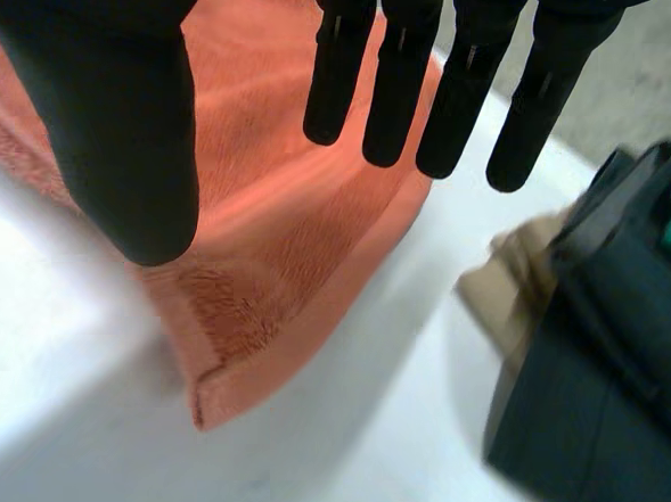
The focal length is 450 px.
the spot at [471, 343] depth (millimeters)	215
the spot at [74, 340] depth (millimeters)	136
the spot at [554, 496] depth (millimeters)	158
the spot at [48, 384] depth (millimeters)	126
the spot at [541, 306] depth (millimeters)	212
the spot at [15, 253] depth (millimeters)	145
